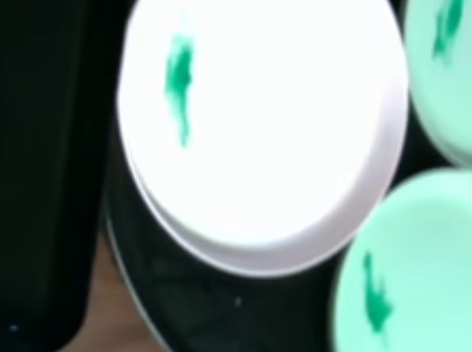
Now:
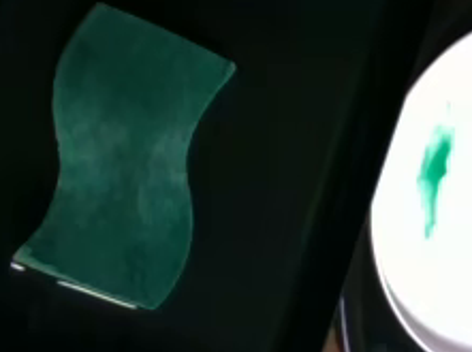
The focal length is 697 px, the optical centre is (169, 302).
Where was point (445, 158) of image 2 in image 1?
[188, 67]
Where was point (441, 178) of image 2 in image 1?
[187, 86]
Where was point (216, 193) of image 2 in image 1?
out of view
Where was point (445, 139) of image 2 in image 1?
[185, 48]
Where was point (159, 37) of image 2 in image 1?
out of view
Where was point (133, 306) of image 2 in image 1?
out of view
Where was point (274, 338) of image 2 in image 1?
[49, 268]
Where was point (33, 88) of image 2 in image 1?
out of view
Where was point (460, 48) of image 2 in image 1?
out of view
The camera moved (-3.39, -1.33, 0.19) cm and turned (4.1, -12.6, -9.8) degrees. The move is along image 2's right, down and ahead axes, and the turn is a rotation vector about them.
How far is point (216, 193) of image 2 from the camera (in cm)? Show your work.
Match in image 1: out of view, so can't triangulate
Estimated depth ≈ 33.0 cm
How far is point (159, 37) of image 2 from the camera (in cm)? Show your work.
Match in image 1: out of view, so can't triangulate
Estimated depth ≈ 28.6 cm
